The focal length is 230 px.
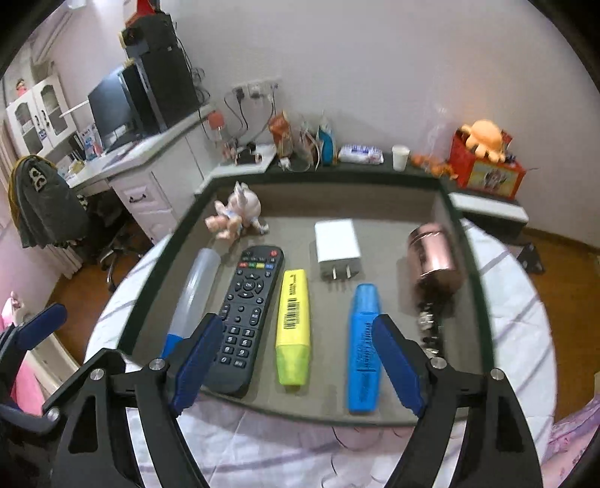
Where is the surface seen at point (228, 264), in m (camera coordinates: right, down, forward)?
(-0.073, 0.007, 0.245)

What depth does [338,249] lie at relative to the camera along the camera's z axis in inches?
8.15

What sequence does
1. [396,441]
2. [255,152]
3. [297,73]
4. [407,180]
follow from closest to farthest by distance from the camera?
[396,441], [407,180], [297,73], [255,152]

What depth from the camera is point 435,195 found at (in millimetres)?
223

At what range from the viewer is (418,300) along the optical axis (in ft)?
0.598

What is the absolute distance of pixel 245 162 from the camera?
952 millimetres

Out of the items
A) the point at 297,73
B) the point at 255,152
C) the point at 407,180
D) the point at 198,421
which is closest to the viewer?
the point at 198,421

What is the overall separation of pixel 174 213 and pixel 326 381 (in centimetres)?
88.2

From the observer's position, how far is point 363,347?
6.17 inches

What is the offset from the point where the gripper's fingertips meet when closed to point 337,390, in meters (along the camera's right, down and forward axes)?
(0.030, 0.064, 0.022)

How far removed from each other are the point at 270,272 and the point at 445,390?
0.177 m

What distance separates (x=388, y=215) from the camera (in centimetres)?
25.2

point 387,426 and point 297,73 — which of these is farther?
point 297,73

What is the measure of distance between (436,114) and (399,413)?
0.966 meters

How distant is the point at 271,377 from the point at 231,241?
0.459ft

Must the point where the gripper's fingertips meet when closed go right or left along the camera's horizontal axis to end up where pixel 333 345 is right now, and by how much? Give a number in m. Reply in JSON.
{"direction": "right", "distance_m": 0.029}

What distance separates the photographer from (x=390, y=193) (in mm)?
238

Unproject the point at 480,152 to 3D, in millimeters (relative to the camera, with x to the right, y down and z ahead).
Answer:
(698, -395, 599)

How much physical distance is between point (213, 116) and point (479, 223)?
1.182m

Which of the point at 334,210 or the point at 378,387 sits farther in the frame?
the point at 334,210

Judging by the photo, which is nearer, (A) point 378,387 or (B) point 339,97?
(A) point 378,387

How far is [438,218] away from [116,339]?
1.292ft

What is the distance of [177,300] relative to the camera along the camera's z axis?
8.31 inches

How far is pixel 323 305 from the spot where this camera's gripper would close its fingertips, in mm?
74

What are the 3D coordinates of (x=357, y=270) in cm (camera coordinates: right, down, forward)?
(5.8, 1.3, 21.2)

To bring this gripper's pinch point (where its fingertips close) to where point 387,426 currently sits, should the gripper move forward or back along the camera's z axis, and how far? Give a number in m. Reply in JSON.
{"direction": "back", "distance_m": 0.036}

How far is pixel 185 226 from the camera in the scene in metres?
0.230
